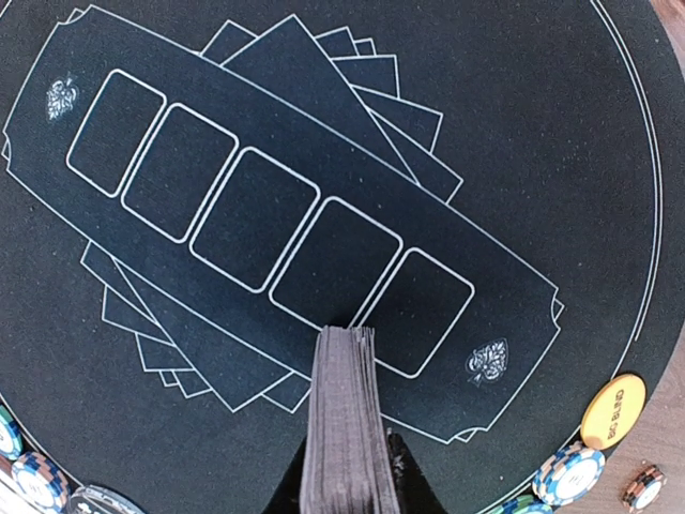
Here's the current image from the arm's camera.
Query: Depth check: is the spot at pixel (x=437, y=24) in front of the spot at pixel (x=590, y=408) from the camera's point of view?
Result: Yes
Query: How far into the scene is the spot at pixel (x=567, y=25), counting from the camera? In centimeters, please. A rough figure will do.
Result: About 12 centimeters
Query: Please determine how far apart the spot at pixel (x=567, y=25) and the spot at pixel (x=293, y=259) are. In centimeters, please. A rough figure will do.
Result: About 16 centimeters
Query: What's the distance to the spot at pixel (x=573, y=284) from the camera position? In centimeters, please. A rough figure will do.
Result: About 14 centimeters
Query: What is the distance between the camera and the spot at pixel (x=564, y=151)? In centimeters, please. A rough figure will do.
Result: About 13 centimeters
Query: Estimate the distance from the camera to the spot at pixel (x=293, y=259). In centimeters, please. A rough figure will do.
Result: About 13 centimeters
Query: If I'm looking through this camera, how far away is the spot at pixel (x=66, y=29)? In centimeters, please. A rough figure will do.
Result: About 11 centimeters
